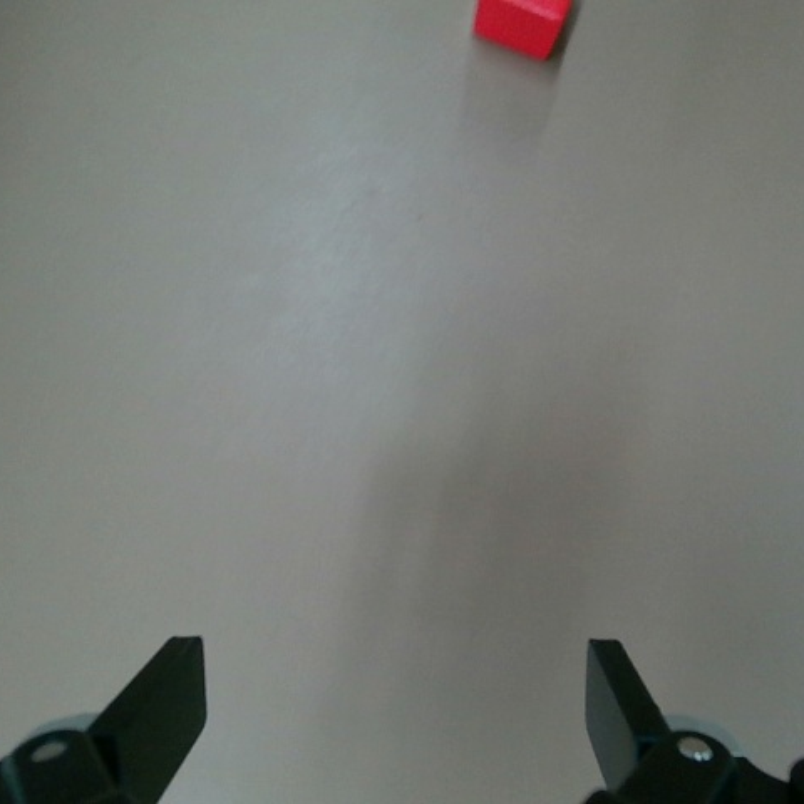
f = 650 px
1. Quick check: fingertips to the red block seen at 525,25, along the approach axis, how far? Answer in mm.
227 mm
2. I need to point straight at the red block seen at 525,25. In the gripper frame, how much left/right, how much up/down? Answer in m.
0.060 m right, then 0.262 m up
